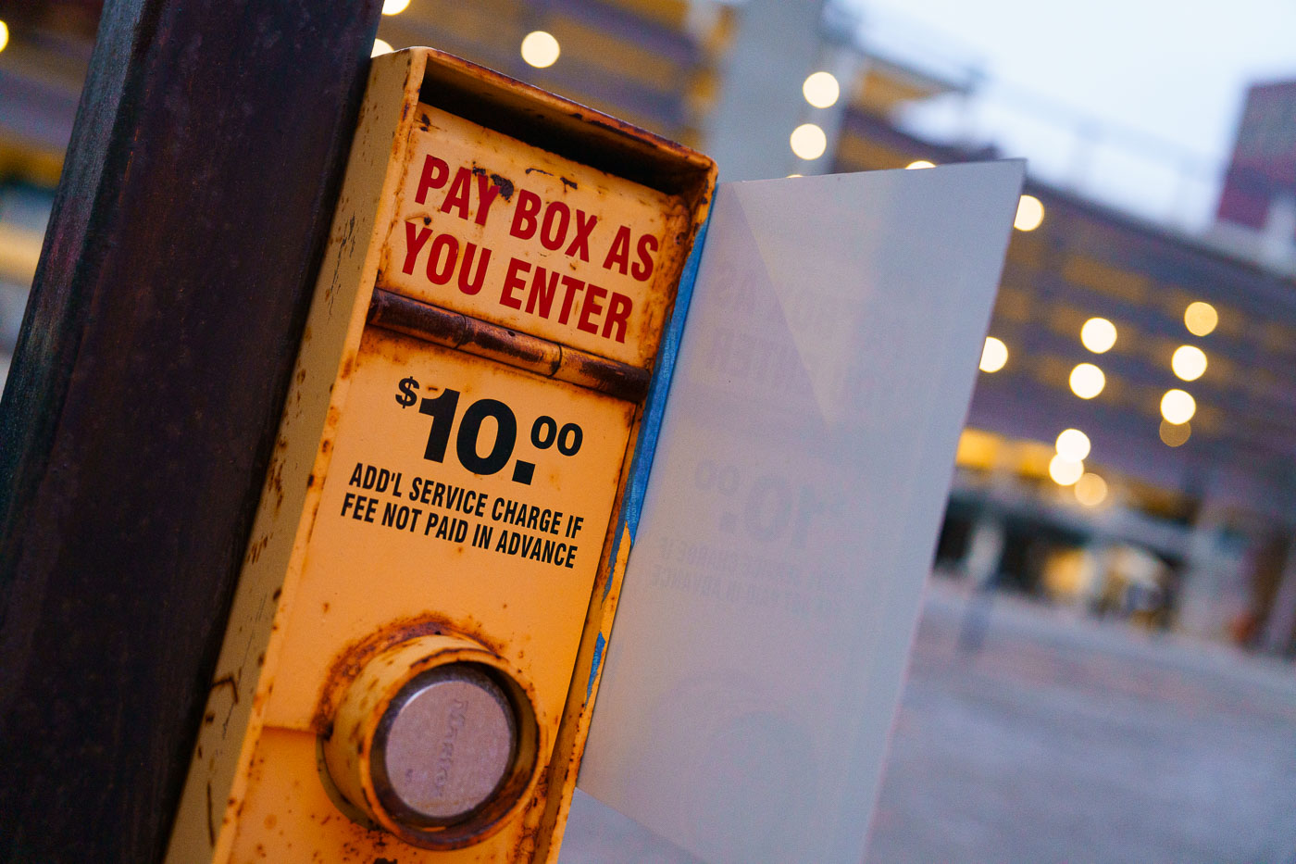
The range from the camera to the round lock at 434,741 is 36.0 centimeters.
The spot at 156,132 is at a depth of 37.2 centimeters.
From the lens, the spot at 874,711 is about 36.8 centimeters away.
The spot at 874,711 lies at a distance from the round lock at 434,741 of about 12.3 centimeters.
From the viewpoint of this photo, the spot at 631,712 is 41.5 centimeters away.
The distance separating the spot at 758,493 and the spot at 631,712 is roughly 8.2 centimeters.
